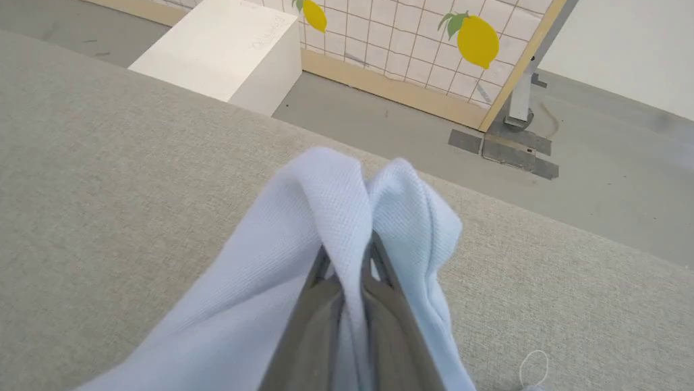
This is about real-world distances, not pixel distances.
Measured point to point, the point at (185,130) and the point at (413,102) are 60.4cm apart.
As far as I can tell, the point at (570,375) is 19.9cm from the camera.
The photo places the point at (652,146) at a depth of 80.3cm.
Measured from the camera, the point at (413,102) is 78.4cm away.
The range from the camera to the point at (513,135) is 77.6cm.
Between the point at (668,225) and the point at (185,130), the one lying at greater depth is the point at (668,225).
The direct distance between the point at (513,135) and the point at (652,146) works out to 35.9cm.
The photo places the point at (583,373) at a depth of 20.0cm.
